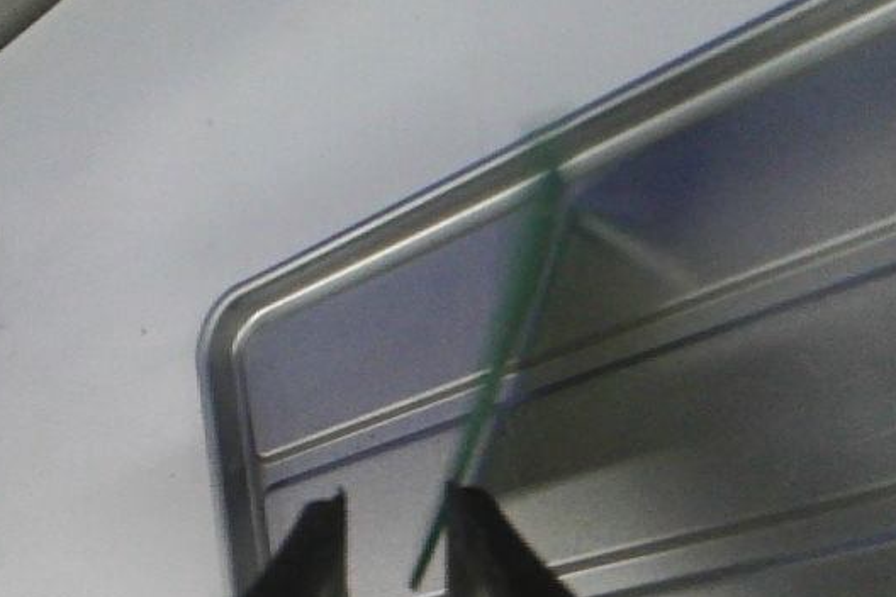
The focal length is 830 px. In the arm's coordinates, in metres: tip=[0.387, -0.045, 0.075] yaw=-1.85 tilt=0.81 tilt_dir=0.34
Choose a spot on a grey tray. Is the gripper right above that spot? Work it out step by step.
Grey tray: pixel (715, 407)
Going straight down, the gripper lands at: (576, 555)
Gap right in the image ≈ 0.030 m
Gap up in the image ≈ 0.027 m
Image right, in the arm's axes = (cos(yaw), sin(yaw)) = (cos(-1.85), sin(-1.85)) = (-0.276, -0.961)
Image up, in the arm's axes = (-sin(yaw), cos(yaw)) = (0.961, -0.276)
Move = gap right · image right + gap up · image up = 0.030 · (-0.276, -0.961) + 0.027 · (0.961, -0.276) = (0.018, -0.036) m
Goal = tip + move = (0.387, -0.045) + (0.018, -0.036) = (0.405, -0.081) m
Distance to move = √(0.018² + (-0.036)²) = 0.040 m
Lined up (within 0.02 m)? 0.040 ≥ 0.02, so no
